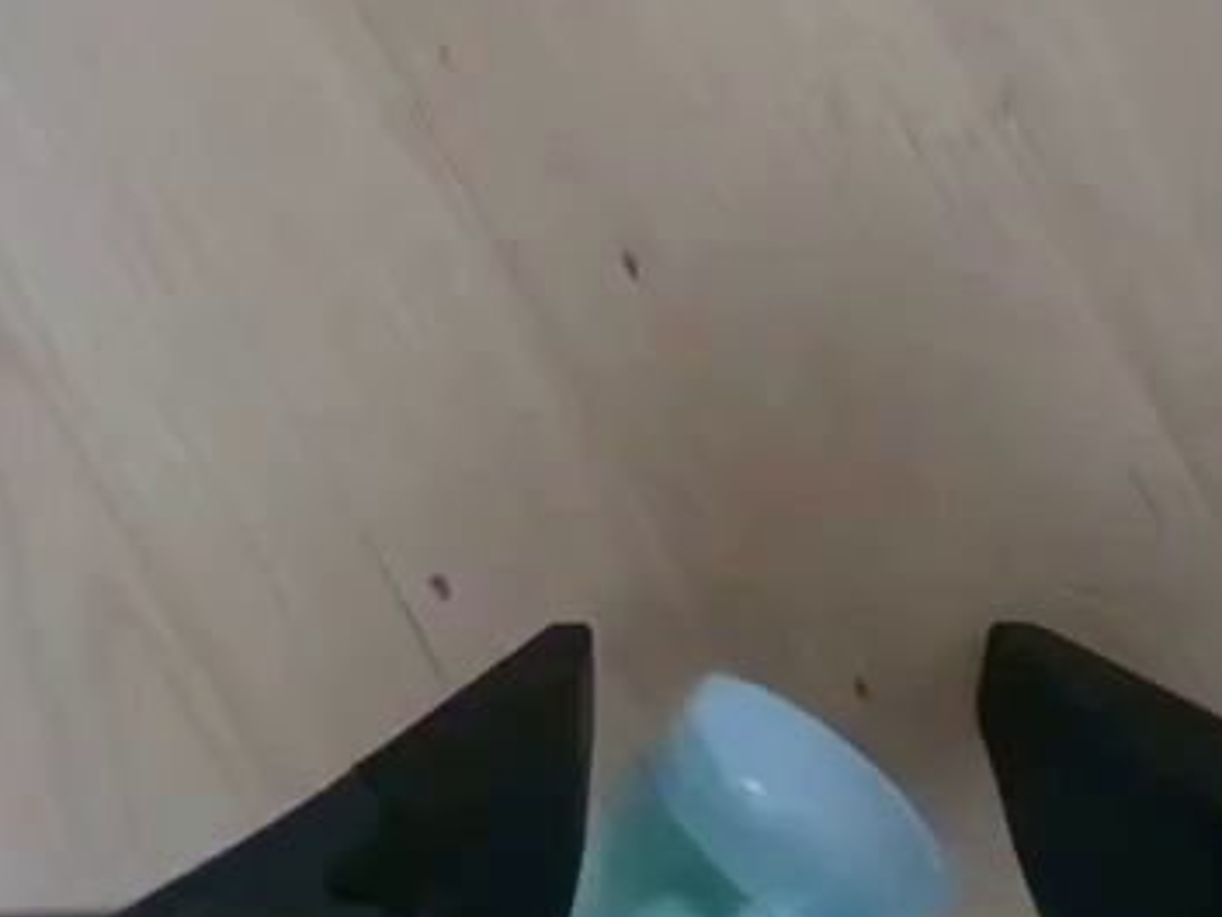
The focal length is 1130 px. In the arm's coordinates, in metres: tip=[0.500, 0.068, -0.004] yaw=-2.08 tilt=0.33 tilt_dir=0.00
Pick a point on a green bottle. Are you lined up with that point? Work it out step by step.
Green bottle: at (748, 887)
Going straight down, the gripper lands at: (826, 657)
Offset right in the image ≈ -0.008 m
Offset up in the image ≈ -0.021 m
Image right, in the arm's axes = (cos(yaw), sin(yaw)) = (cos(-2.08), sin(-2.08)) = (-0.487, -0.873)
Image up, in the arm's axes = (-sin(yaw), cos(yaw)) = (0.873, -0.487)
Move = offset right · image right + offset up · image up = -0.008 · (-0.487, -0.873) + (-0.021) · (0.873, -0.487) = (-0.014, 0.017) m
Goal = tip + move = (0.500, 0.068) + (-0.014, 0.017) = (0.486, 0.085) m
Length of the move = √((-0.014)² + 0.017²) = 0.022 m
Lined up (within 0.02 m)? 0.022 ≥ 0.02, so no
